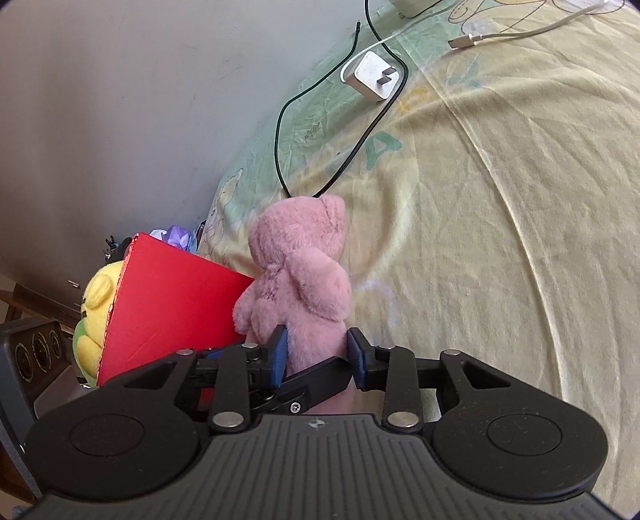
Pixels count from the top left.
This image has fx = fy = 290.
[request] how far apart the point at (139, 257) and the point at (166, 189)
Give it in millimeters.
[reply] 620 mm
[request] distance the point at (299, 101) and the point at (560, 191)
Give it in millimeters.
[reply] 438 mm
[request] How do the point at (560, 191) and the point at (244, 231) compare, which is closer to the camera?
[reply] the point at (560, 191)
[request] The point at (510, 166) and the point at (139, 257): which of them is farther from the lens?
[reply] the point at (139, 257)
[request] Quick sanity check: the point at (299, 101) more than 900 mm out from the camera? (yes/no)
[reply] no
